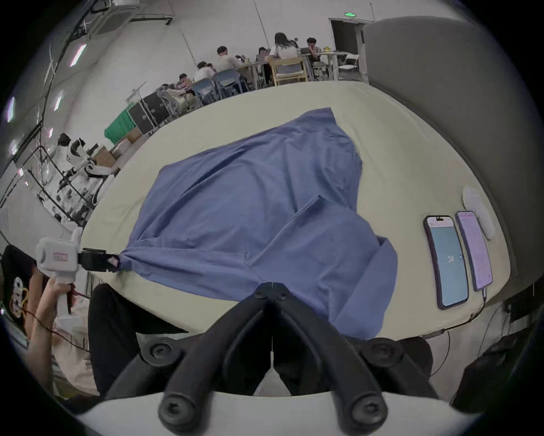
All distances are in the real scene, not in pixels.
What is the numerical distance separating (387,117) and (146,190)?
945 mm

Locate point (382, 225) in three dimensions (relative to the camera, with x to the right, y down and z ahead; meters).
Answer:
(0.183, 0.011, 0.227)

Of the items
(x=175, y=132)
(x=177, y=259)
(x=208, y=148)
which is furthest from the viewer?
(x=175, y=132)

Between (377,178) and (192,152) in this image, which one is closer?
(377,178)

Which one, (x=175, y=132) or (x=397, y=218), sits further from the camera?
(x=175, y=132)

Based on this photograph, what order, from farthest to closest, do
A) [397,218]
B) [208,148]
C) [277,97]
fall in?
[277,97]
[208,148]
[397,218]

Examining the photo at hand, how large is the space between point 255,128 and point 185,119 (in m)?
1.004

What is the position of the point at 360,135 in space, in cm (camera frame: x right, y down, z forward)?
(25.0, -23.4, 37.5)

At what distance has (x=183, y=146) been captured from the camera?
2.037 feet

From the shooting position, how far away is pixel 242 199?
1.076 ft

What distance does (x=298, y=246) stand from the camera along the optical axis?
9.51 inches

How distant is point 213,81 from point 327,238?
3.679m

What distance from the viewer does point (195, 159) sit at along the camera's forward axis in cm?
49.7

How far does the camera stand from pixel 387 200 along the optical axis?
248 mm

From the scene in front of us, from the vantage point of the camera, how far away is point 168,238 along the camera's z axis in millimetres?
318

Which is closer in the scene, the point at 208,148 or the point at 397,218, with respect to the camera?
the point at 397,218

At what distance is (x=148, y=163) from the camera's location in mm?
673

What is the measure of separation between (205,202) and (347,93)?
88.0 centimetres

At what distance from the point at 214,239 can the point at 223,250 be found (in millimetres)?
32

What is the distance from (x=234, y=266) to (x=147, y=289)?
0.228 meters

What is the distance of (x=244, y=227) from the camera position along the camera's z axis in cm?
28.6

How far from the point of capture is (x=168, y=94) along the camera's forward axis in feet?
7.838

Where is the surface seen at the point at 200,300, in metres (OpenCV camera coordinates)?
(-0.121, 0.139, 0.236)
